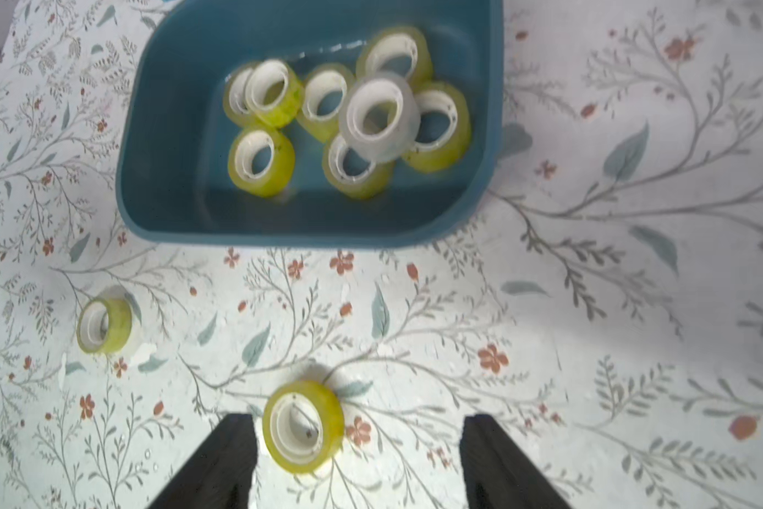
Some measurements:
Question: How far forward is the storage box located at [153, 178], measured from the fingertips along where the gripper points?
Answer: Approximately 19.5 cm

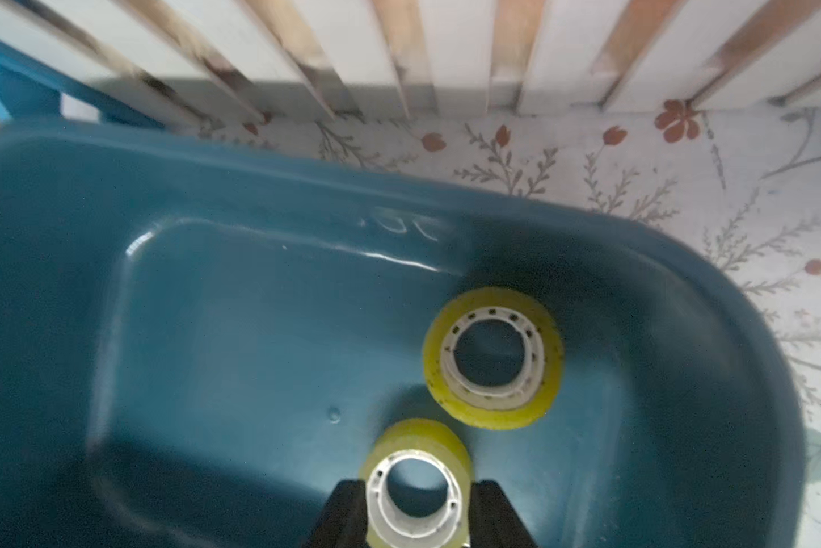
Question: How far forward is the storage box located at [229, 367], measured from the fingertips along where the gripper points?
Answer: Approximately 7.3 cm

